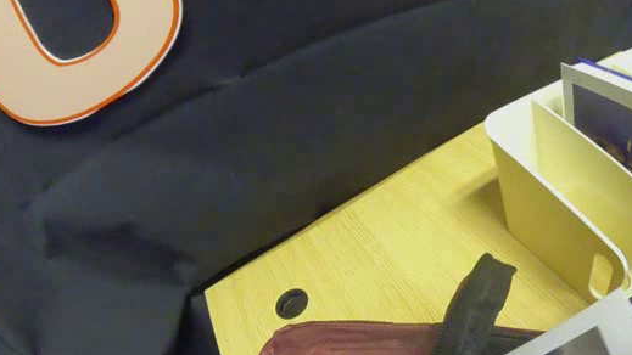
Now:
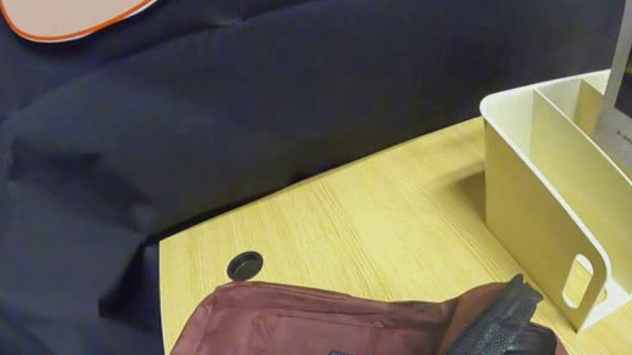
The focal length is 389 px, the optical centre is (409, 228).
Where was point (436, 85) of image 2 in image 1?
[438, 103]
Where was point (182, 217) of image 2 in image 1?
[221, 265]
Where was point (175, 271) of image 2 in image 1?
[227, 317]
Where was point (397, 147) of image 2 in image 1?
[412, 166]
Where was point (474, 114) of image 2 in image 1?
[478, 125]
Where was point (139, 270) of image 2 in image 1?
[190, 320]
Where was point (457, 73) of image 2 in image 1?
[455, 89]
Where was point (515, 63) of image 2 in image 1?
[508, 67]
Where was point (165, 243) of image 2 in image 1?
[210, 292]
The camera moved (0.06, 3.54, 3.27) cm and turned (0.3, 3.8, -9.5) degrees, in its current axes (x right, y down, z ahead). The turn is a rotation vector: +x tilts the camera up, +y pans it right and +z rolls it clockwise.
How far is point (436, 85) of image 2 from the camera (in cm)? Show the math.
Match in image 1: (438, 103)
Lens distortion: too large to triangulate
Depth by eye: about 57.4 cm
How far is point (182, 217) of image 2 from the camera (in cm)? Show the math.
Match in image 1: (221, 265)
Lens distortion: too large to triangulate
Depth by eye: about 55.0 cm
